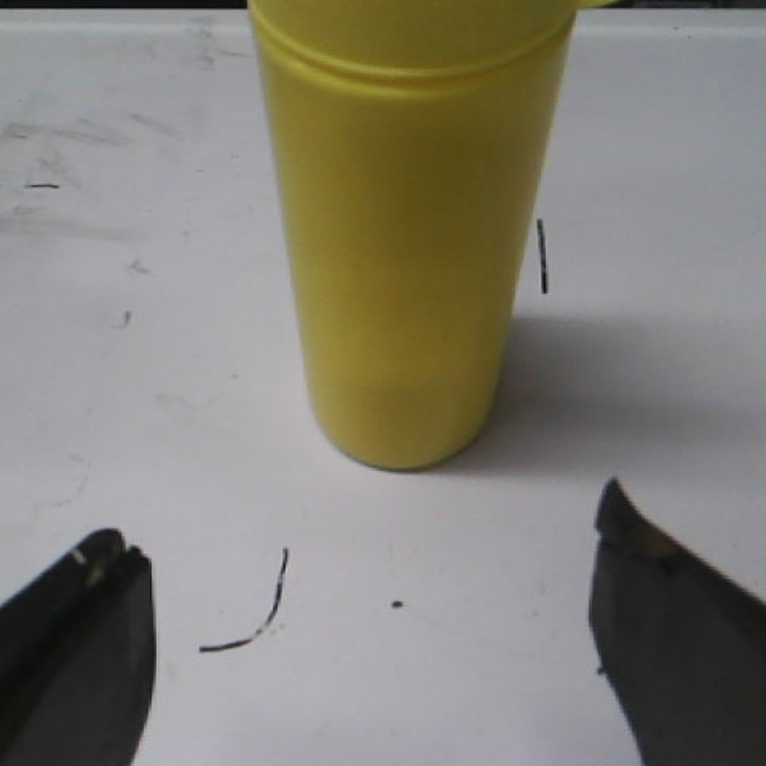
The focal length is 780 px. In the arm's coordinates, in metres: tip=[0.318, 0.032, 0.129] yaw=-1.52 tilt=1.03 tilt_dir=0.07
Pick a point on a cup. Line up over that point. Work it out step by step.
Cup: at (410, 107)
Spot straight below the gripper: (388, 755)
Error right in the image ≈ 0.011 m
Error up in the image ≈ 0.073 m
Image right, in the arm's axes = (cos(yaw), sin(yaw)) = (cos(-1.52), sin(-1.52)) = (0.051, -0.999)
Image up, in the arm's axes = (-sin(yaw), cos(yaw)) = (0.999, 0.051)
Move = error right · image right + error up · image up = 0.011 · (0.051, -0.999) + 0.073 · (0.999, 0.051) = (0.073, -0.007) m
Target = tip + move = (0.318, 0.032) + (0.073, -0.007) = (0.391, 0.025) m
Distance to move = √(0.073² + (-0.007)²) = 0.073 m
Lined up already (within 0.02 m)? 0.073 ≥ 0.02, so no
